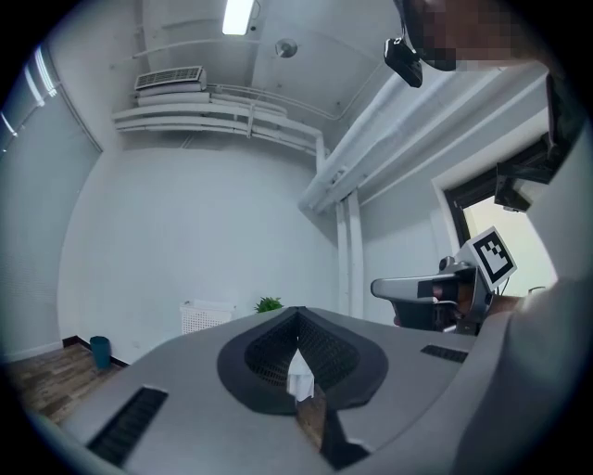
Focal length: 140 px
How far away does point <356, 210> sit from the point where this was shot? -> 1.173 m.
Less than 0.7 m from the camera: is that where point <385, 206> is? -> No.
What's the camera's distance to the basket near <205, 316>? -> 0.731 m.
Please tell me the depth of point <420, 172> as seen from the camera. -> 0.782 m.
Along the viewing direction, how far away is point <334, 206>? -> 1.665 m.
What distance is there between the basket near <205, 316> and point <420, 172>? -> 1.798 m.
Which is nearest the camera out of point <349, 116> and point <419, 206>? -> Point <419, 206>.
